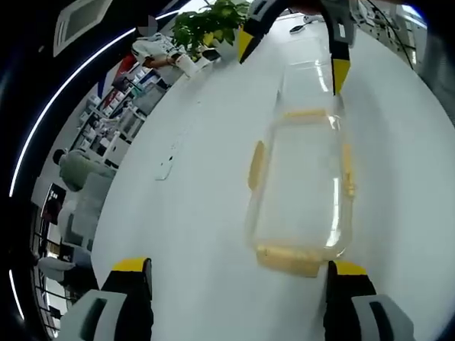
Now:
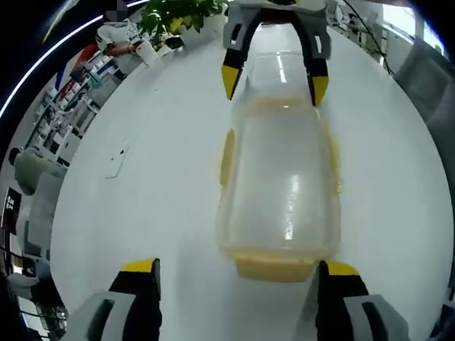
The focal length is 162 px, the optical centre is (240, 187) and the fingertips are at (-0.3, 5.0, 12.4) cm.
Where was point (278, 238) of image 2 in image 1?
[297, 237]
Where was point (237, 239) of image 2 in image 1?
[261, 237]
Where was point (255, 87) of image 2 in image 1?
[285, 99]
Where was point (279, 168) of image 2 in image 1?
[301, 174]
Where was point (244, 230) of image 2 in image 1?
[268, 228]
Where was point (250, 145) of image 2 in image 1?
[278, 153]
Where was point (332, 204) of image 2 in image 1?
[346, 208]
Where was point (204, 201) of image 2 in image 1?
[237, 203]
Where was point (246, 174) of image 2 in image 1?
[273, 179]
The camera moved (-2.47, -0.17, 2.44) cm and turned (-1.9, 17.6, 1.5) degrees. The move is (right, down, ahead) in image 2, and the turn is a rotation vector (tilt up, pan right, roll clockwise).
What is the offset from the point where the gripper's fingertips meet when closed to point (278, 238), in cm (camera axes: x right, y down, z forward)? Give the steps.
In image 1: (297, 237)
Lens distortion: too large to triangulate
Estimated depth ≈ 13.2 cm
Right of the camera ≈ 3.3 cm
Down from the camera ≈ 4.4 cm
Offset = (right, down, depth) - fingertips = (3.3, 4.4, 13.2) - (-0.3, 5.0, 12.4) = (3.6, -0.6, 0.8) cm
Between the fingers? maybe
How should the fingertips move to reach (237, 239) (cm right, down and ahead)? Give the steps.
In image 1: (261, 237)
Lens distortion: small
Corrected for the turn = (261, 237) rotated by (1.9, -17.6, -1.5) degrees = (212, 232)
Parallax in x = 212 - 237 = -25 px
Pixels from centre = 212 - 240 = -28 px
Depth = (focal length × move right - pixels from centre × move ahead) / parallax = (162 × (-2.47) - (-28) × 2.44) / (-25) = (-400.14 - (-68.32)) / (-25) = -331.82 / (-25) = 13.3 cm
Right of the camera = (x - centre x) × depth / focal length = (237 - 240) × 13.3 / 162 = -0.2 cm
Down from the camera = (y - centre y) × depth / focal length = (239 - 187) × 13.3 / 162 = 4.3 cm
Offset = (right, down, depth) - fingertips = (-0.2, 4.3, 13.3) - (-0.3, 5.0, 12.4) = (0.1, -0.7, 0.9) cm
Between the fingers? maybe
